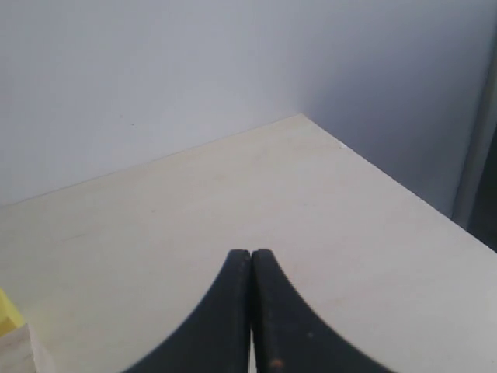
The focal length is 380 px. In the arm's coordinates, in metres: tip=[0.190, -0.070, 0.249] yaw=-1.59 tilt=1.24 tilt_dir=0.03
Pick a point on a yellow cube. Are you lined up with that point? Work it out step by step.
Yellow cube: pixel (14, 322)
Where the gripper would land if lowered straight down: below the image
Offset right in the image: about -0.262 m
Offset up in the image: about 0.131 m
Image right, in the arm's axes = (cos(yaw), sin(yaw)) = (cos(-1.59), sin(-1.59)) = (-0.019, -1.000)
Image up, in the arm's axes = (-sin(yaw), cos(yaw)) = (1.000, -0.019)
Move = offset right * image right + offset up * image up = -0.262 * (-0.019, -1.000) + 0.131 * (1.000, -0.019) = (0.136, 0.260) m
New position = tip + move = (0.190, -0.070) + (0.136, 0.260) = (0.326, 0.190) m
Length of the move = sqrt(0.136^2 + 0.260^2) = 0.293 m
Lined up (within 0.02 m)? 0.293 >= 0.02, so no
